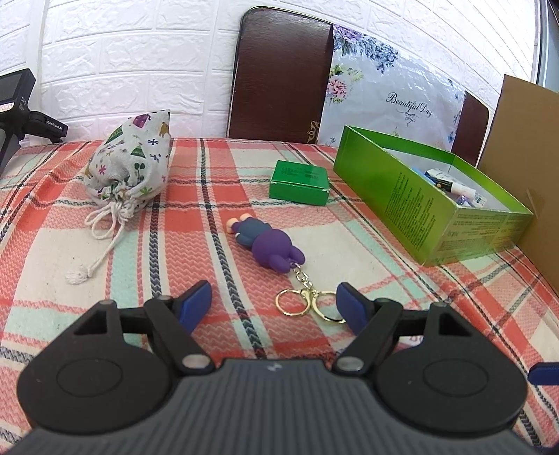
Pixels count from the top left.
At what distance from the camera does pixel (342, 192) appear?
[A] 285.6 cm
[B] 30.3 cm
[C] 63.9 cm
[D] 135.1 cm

[B] 30.3 cm

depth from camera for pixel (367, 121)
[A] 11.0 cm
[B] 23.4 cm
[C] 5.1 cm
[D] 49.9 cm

[D] 49.9 cm

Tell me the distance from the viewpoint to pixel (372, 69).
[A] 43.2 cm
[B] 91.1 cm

[A] 43.2 cm

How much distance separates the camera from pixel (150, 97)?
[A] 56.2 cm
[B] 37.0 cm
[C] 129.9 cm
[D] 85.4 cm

[B] 37.0 cm

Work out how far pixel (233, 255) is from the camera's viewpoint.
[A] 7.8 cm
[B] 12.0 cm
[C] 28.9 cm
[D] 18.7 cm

[D] 18.7 cm

